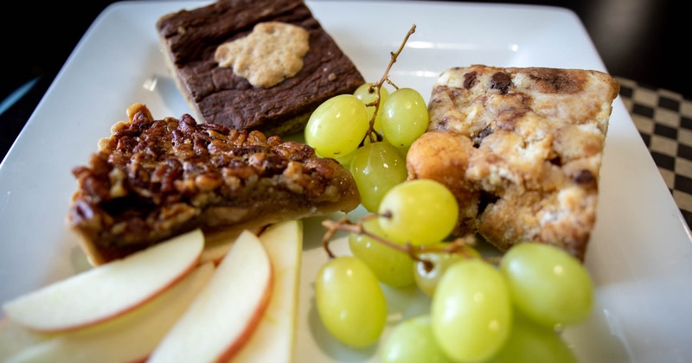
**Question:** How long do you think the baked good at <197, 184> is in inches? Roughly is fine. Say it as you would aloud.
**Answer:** Three inches

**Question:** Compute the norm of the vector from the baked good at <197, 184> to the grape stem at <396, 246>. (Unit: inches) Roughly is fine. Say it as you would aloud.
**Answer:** Two inches

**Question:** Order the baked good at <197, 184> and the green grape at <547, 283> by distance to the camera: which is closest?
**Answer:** The green grape

